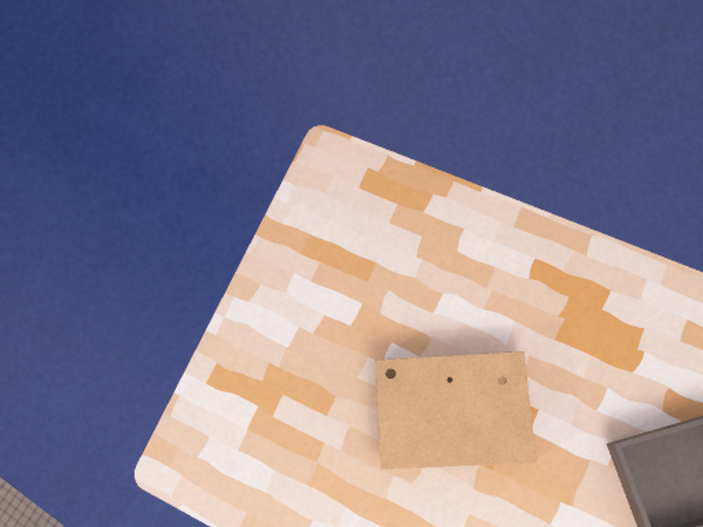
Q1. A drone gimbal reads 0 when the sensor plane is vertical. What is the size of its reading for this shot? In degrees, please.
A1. About 74°

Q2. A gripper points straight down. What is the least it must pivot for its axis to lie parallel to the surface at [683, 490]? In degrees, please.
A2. About 90°

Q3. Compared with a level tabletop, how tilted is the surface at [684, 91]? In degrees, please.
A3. About 0°

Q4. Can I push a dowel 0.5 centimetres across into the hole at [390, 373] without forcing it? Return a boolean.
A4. True

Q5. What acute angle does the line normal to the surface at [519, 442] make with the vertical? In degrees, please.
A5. About 0°

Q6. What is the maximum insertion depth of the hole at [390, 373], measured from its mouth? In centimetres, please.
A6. About 0.8 centimetres

